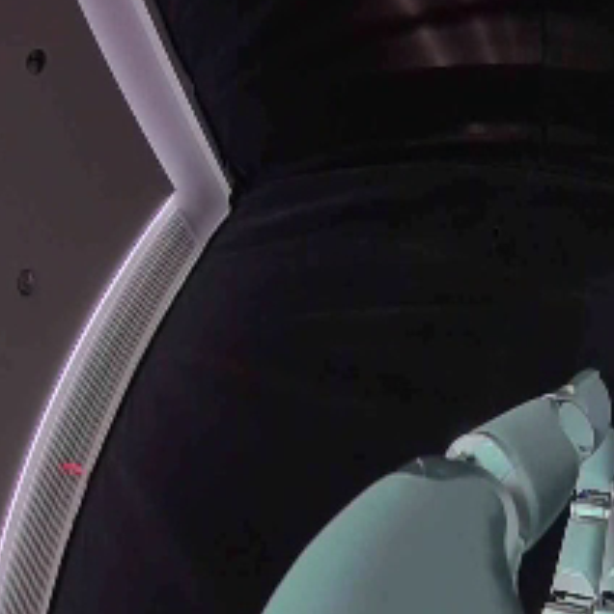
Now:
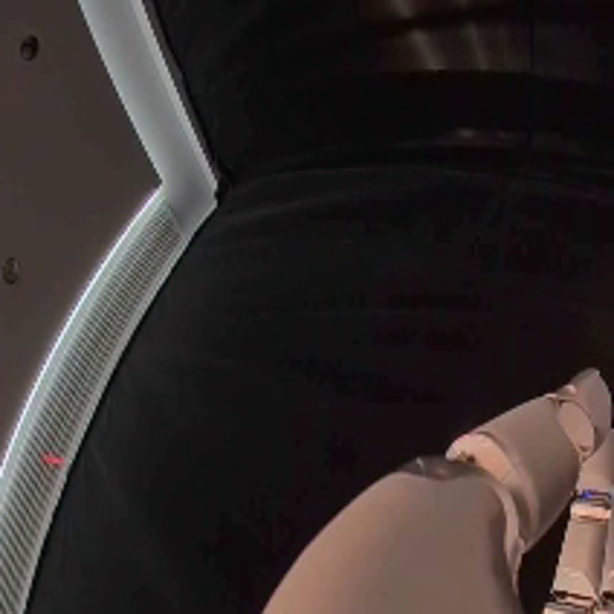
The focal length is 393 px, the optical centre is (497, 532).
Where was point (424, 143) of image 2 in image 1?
[437, 140]
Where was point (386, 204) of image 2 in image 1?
[401, 202]
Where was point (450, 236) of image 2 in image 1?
[467, 231]
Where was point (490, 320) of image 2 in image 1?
[511, 315]
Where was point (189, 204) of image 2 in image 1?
[203, 210]
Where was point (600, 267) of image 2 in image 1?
out of view
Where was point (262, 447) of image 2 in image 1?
[281, 450]
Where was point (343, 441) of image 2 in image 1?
[364, 442]
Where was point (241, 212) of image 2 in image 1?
[256, 216]
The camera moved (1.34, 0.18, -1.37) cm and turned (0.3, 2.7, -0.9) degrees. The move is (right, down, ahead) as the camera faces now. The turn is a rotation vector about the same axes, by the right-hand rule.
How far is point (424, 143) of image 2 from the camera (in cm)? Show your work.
Same point in image 1: (437, 140)
Lens distortion: too large to triangulate
Estimated depth ≈ 115.6 cm
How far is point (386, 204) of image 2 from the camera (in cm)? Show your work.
Same point in image 1: (401, 202)
Lens distortion: too large to triangulate
Estimated depth ≈ 102.7 cm
